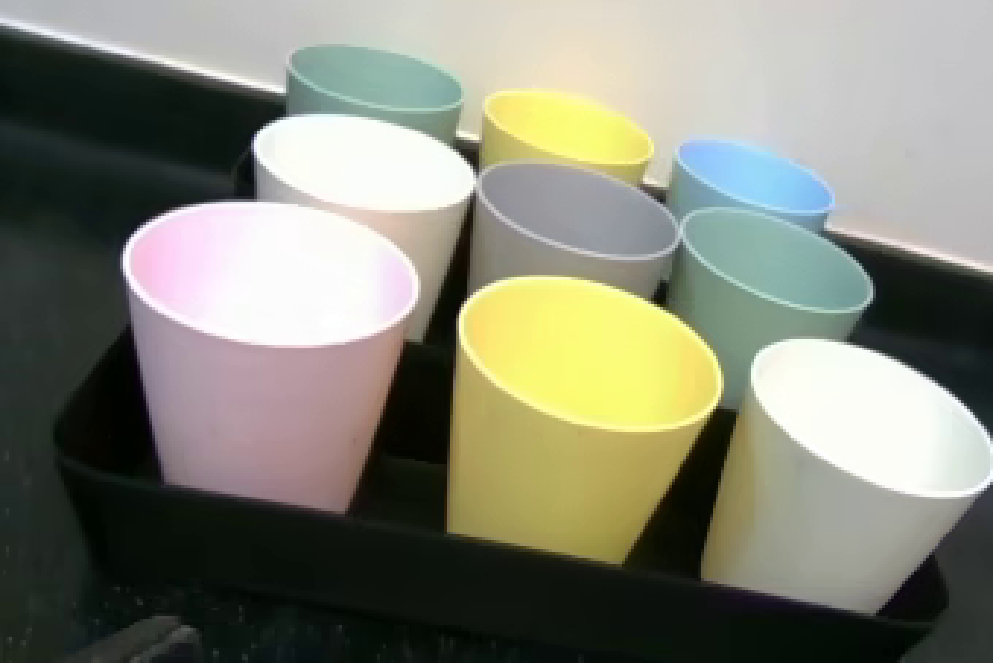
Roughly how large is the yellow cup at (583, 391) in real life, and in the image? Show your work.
Physical size ≈ 9.0 cm
Endpoints: (554, 551), (603, 287)
Size in the image = √((603 − 554)² + (551 − 287)²) = 269 px
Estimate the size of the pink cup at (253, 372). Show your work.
Physical size ≈ 9.1 cm
Endpoints: (234, 491), (282, 206)
Size in the image = √((282 − 234)² + (491 − 206)²) = 289 px
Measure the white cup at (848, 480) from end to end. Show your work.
Physical size ≈ 7.2 cm
Endpoints: (732, 450), (964, 510)
Size in the image = √((964 − 732)² + (510 − 450)²) = 240 px
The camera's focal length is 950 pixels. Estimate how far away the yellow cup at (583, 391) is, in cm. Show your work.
Distance = focal length × physical size ÷ size in the image = 950 × 9.0 ÷ 269 = 31.8 cm
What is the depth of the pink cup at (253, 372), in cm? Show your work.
Distance = focal length × physical size ÷ size in the image = 950 × 9.1 ÷ 289 = 29.9 cm
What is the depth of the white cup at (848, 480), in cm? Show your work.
Distance = focal length × physical size ÷ size in the image = 950 × 7.2 ÷ 240 = 28.5 cm
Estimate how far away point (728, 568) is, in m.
0.321
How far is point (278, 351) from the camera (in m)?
0.244
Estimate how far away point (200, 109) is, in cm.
53.5
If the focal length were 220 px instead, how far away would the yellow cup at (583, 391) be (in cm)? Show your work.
Distance = focal length × physical size ÷ size in the image = 220 × 9.0 ÷ 269 = 7.4 cm
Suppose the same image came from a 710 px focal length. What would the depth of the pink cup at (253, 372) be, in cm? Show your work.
Distance = focal length × physical size ÷ size in the image = 710 × 9.1 ÷ 289 = 22.4 cm
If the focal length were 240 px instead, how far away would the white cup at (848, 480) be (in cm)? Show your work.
Distance = focal length × physical size ÷ size in the image = 240 × 7.2 ÷ 240 = 7.2 cm
